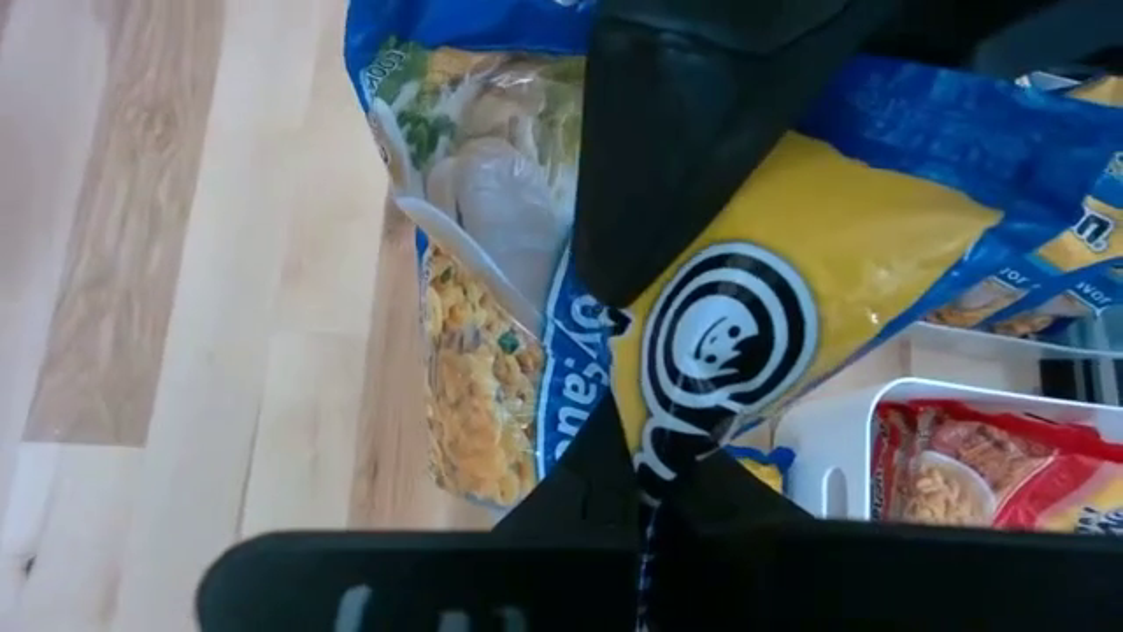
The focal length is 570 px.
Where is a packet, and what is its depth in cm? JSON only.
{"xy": [1004, 471], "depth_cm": 24.3}
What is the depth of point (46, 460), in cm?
23.7
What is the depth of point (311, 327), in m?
0.270
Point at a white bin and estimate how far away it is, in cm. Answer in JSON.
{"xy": [825, 429], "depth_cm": 26.2}
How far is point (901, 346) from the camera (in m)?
0.339
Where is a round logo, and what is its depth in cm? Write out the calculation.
Position in the image: (730, 332)
Endpoints: (701, 427), (759, 248)
Span in the image = √((759 - 701)² + (427 - 248)²) = 188 px
Physical span ≈ 2.4 cm
Depth = focal length · physical span / span in the image = 570 · 2.4 / 188 = 7.3 cm
